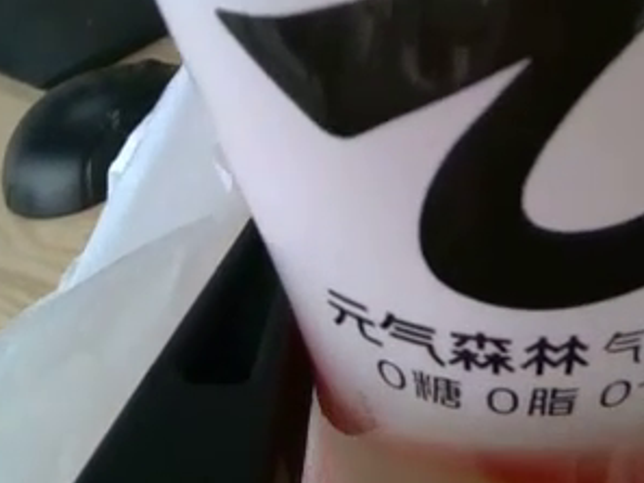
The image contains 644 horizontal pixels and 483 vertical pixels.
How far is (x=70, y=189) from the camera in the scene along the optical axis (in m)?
0.280

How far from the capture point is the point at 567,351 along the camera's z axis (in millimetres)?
66

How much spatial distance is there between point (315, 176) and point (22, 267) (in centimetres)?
23.0

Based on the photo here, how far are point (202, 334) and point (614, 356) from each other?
49 mm

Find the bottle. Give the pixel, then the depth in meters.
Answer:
[567,133], 0.051 meters

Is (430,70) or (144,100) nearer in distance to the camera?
(430,70)

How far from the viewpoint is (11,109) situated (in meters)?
0.362

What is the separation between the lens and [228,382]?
0.088 metres

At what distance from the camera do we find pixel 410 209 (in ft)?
0.193

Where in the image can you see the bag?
(24, 397)

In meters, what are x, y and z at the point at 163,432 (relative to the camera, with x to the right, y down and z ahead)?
(-0.016, 0.020, 0.079)

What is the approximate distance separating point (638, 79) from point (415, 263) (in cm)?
2.5

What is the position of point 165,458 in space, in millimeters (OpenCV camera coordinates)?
(-15, 22, 77)

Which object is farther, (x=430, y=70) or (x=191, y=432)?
(x=191, y=432)

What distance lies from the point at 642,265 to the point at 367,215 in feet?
0.080

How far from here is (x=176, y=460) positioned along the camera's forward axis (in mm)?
76

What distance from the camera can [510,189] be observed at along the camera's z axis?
0.055 m

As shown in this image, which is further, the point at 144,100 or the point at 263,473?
the point at 144,100

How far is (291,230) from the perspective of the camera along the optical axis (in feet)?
0.231
